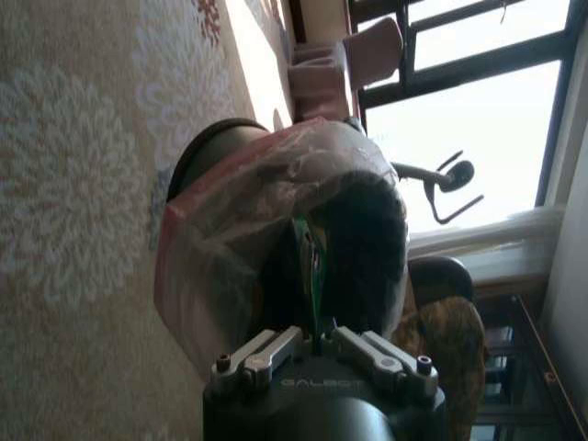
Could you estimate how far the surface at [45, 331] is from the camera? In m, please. approx. 0.48 m
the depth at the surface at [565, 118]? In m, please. approx. 2.78 m
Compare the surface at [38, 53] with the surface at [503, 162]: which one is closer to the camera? the surface at [38, 53]
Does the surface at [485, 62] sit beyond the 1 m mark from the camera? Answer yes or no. yes
